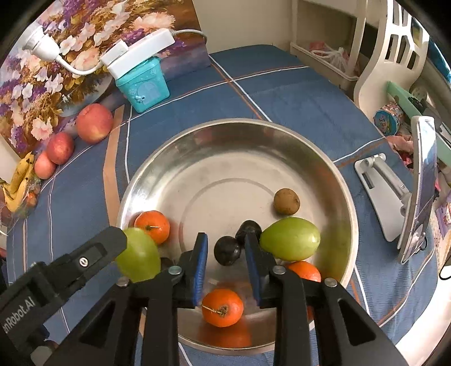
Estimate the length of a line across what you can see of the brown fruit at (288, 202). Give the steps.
Actual size ≈ 2.5 cm
Edges: (273, 202), (300, 202)
Size in pixels = 300 - 273 = 27 px
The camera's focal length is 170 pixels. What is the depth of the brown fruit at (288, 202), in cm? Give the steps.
Distance = focal length * actual size / size in pixels = 170 * 2.5 / 27 = 15.7 cm
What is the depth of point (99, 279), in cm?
16.3
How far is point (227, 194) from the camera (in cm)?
18.6
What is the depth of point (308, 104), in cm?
22.4
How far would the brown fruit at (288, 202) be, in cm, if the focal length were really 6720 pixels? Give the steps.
Distance = focal length * actual size / size in pixels = 6720 * 2.5 / 27 = 622.2 cm
